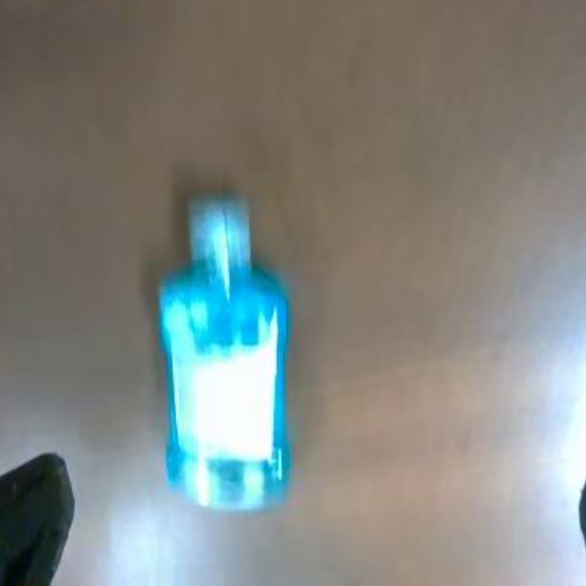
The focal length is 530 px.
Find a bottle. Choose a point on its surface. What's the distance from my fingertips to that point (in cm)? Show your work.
Where the fingertips would meet: at (323, 485), depth: about 9.5 cm
Bottle: at (222, 300), depth: about 30.6 cm
Forward = object depth - fingertip depth = 30.6 - 9.5 = 21.1 cm
Right of the fingertips: about -5.9 cm
Down from the fingertips: about -2.9 cm
Distance = sqrt(forward^2 + right^2 + down^2) = sqrt(21.1^2 + (-5.9)^2 + (-2.9)^2) = 22.1 cm
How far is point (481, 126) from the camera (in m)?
0.280
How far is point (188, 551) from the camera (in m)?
0.380
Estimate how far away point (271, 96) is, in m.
0.293
